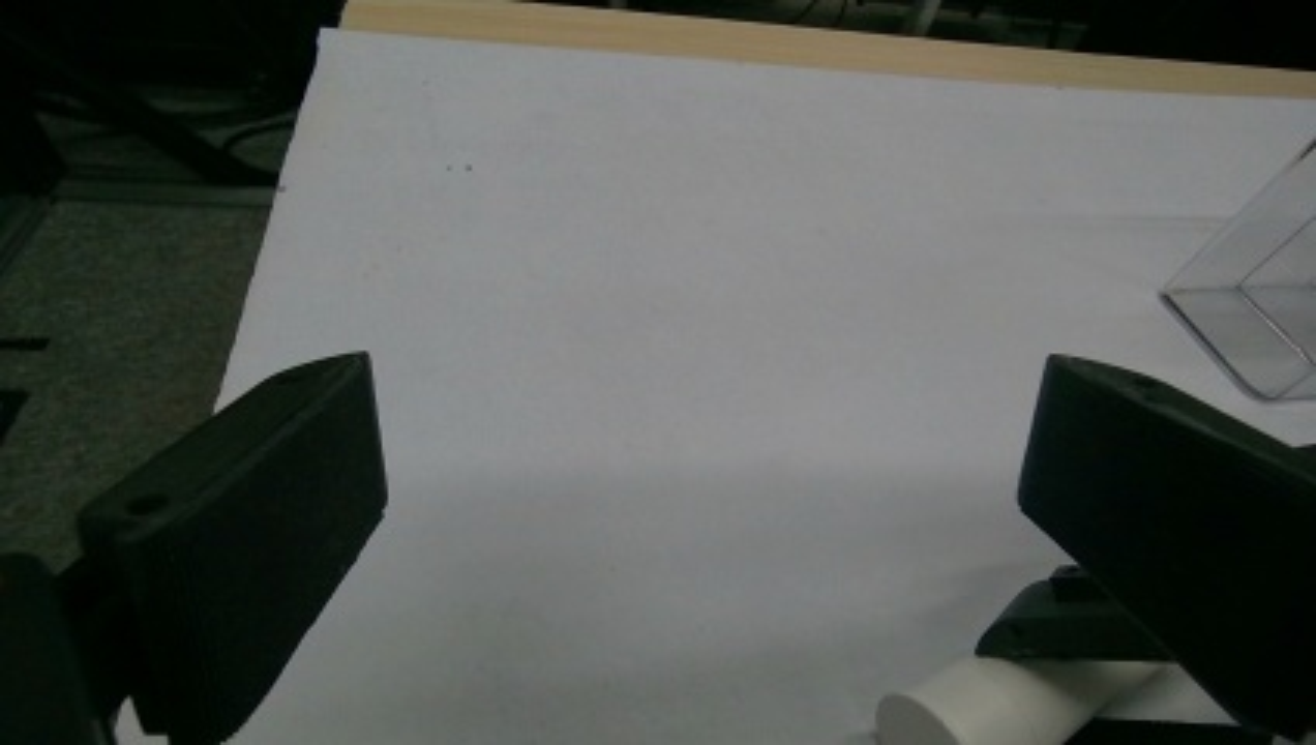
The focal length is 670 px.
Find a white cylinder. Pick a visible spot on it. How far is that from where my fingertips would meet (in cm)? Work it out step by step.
Where the fingertips would meet: at (719, 411), depth ~ 11.2 cm
White cylinder: at (994, 703), depth ~ 13.4 cm
Ahead = object depth - fingertip depth = 13.4 - 11.2 = 2.2 cm
Right of the fingertips ~ 5.8 cm
Down from the fingertips ~ 6.0 cm
Distance = sqrt(ahead**2 + right**2 + down**2) = sqrt(2.2**2 + 5.8**2 + 6.0**2) = 8.6 cm
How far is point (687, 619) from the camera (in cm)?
16.2
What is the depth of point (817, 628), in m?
0.166
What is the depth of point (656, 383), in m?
0.206
